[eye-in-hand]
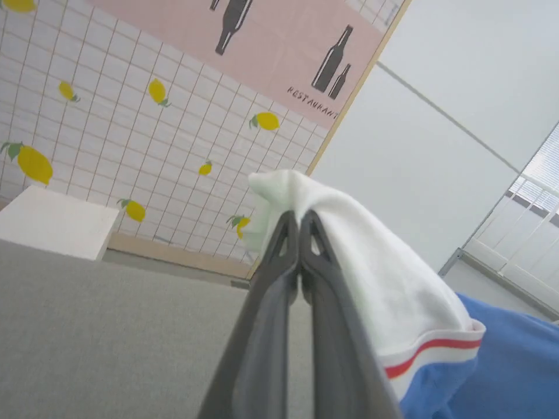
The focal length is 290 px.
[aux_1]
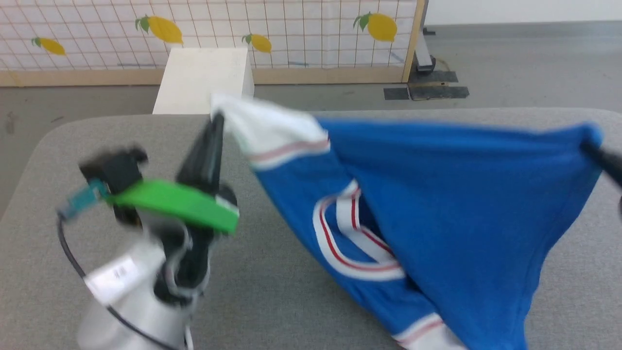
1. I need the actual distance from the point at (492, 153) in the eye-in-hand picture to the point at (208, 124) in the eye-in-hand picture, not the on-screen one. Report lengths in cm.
130.8 centimeters.
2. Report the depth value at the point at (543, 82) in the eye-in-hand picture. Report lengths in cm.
109.7 centimeters.
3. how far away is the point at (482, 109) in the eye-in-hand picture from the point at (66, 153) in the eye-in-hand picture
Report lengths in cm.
155.8 centimeters.
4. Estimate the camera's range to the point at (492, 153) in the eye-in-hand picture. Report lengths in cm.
128.3 centimeters.
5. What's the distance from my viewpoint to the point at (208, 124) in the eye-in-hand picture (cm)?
76.1 centimeters.
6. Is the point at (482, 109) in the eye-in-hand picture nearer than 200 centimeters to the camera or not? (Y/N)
Y.
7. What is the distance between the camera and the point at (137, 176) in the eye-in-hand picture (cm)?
78.7 centimeters.
